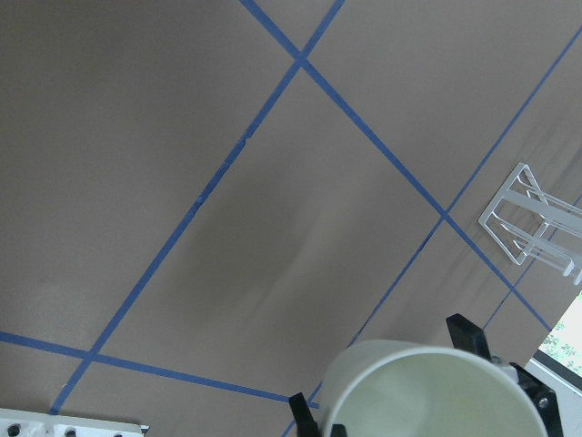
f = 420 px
the depth at pixel (41, 380), in mm? Format: JSON
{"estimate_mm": 441}
Tell me the distance from the viewpoint to pixel (25, 32). [mm] Format: JSON
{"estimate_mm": 319}
For pixel (555, 68) and pixel (134, 363), whose distance to the camera is larger? Format: JSON
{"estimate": "pixel (555, 68)"}
